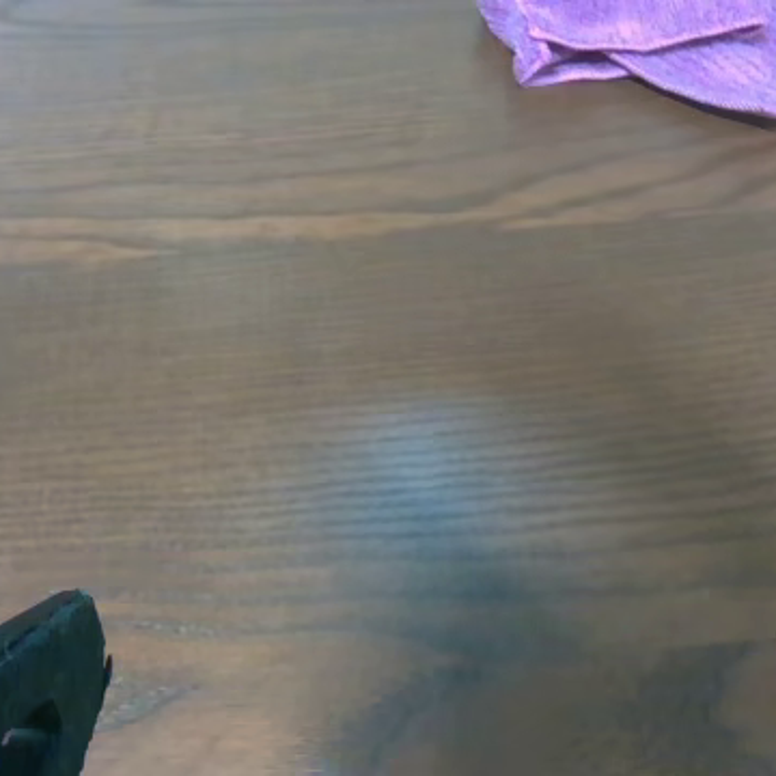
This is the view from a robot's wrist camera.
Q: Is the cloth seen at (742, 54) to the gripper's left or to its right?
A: Right, that's it.
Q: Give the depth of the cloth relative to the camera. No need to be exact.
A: About 14in.
